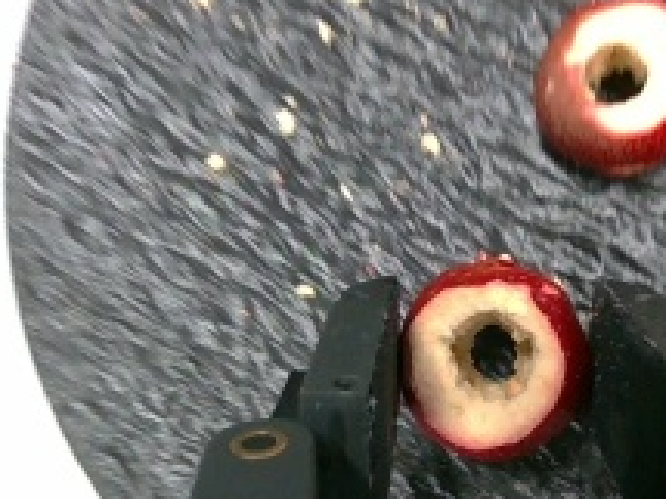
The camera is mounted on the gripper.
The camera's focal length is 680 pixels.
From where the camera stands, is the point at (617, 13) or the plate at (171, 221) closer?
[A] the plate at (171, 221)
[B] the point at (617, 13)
B

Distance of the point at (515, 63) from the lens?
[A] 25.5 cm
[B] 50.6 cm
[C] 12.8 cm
C

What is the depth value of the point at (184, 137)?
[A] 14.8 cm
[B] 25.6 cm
A

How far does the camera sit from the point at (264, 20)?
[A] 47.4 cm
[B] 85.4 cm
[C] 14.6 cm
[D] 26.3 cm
C

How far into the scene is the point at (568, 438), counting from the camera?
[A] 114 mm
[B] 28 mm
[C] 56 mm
A

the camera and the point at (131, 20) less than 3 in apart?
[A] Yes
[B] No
B

